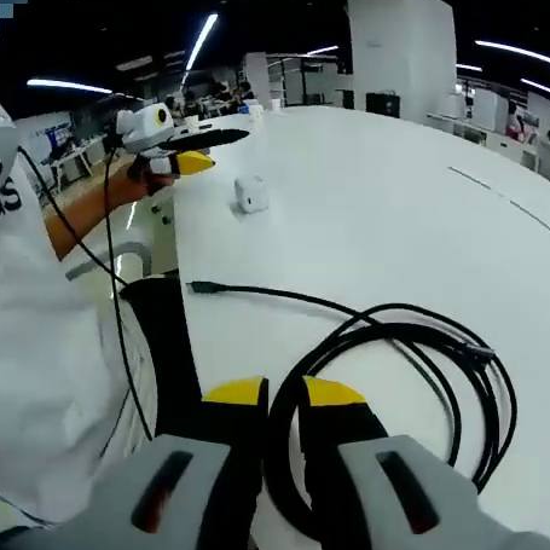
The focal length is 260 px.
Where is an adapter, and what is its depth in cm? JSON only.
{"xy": [250, 192], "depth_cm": 30.7}
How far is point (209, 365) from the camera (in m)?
0.162
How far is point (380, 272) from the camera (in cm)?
22.4
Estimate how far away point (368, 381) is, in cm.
14.7
